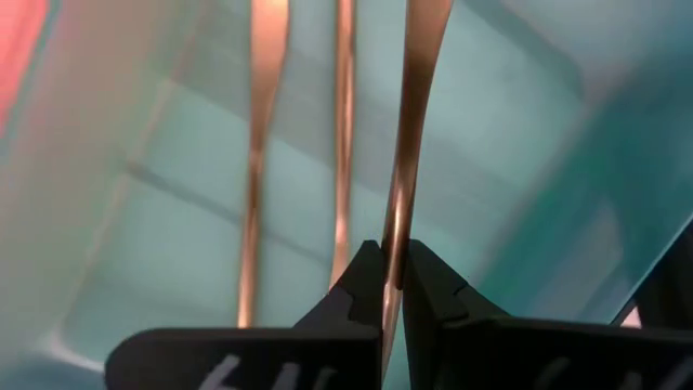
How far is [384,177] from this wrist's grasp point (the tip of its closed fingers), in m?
0.063

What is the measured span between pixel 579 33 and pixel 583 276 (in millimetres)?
124

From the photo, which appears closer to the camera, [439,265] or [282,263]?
[439,265]

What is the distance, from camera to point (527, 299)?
195 millimetres

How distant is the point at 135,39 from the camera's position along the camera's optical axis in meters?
0.133

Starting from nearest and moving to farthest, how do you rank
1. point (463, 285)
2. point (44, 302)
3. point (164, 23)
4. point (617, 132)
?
point (463, 285)
point (164, 23)
point (44, 302)
point (617, 132)

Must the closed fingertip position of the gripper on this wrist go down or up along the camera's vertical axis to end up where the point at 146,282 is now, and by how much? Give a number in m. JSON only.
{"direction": "down", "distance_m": 0.021}

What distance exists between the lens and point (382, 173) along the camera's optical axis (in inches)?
6.50

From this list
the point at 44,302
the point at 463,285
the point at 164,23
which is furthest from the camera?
the point at 44,302

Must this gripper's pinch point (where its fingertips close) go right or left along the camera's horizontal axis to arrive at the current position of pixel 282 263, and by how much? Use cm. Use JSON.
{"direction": "left", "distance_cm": 4.4}

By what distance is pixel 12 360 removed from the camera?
161 mm

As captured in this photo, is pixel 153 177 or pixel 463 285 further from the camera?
pixel 153 177

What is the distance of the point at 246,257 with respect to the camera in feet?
0.544

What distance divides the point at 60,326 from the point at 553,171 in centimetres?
25.1

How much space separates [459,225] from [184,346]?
0.162 meters

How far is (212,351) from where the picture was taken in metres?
0.034

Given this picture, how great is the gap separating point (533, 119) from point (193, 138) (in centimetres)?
15.7

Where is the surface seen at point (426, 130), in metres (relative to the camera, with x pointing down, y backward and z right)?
(-0.031, -0.163, 0.035)

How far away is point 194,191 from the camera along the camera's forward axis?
0.153 m

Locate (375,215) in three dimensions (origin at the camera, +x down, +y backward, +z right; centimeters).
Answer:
(0.9, -17.0, 1.1)

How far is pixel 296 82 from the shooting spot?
0.147 meters

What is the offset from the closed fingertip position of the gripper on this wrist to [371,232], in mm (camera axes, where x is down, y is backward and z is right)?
(-1, -64, 0)

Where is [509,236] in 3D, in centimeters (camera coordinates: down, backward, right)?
(2.1, -18.6, 8.4)

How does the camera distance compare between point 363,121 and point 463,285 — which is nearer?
point 463,285

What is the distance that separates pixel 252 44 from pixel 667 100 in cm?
20.1

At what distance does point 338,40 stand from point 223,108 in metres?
0.056

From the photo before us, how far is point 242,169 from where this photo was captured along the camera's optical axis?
6.06 inches
